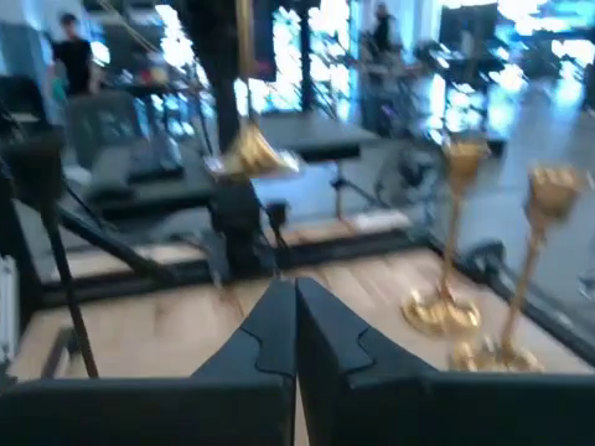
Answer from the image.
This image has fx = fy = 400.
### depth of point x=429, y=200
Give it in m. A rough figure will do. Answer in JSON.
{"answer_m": 3.2}

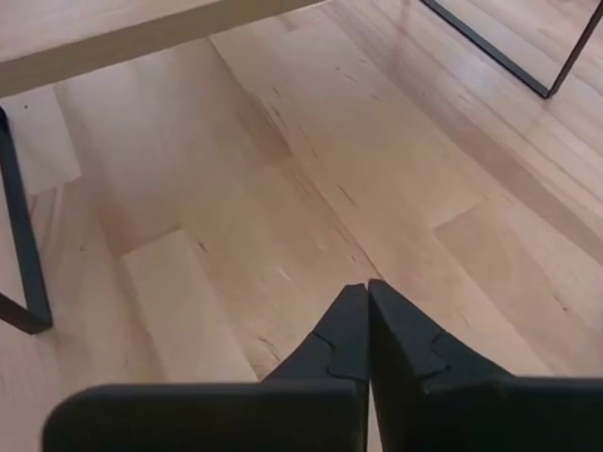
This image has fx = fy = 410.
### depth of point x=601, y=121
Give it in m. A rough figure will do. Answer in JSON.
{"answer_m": 0.3}

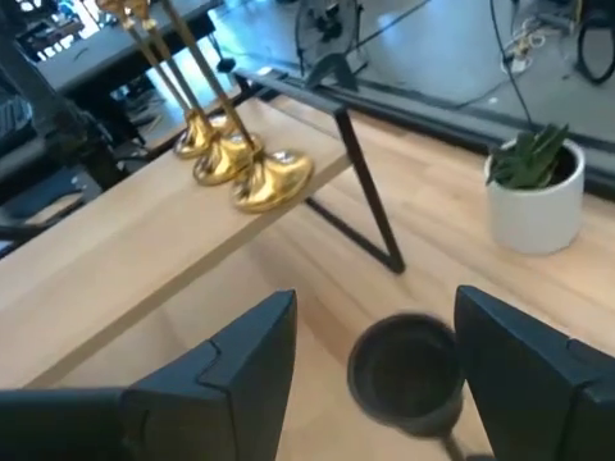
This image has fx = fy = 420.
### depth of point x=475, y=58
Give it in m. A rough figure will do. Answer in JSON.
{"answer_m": 2.4}

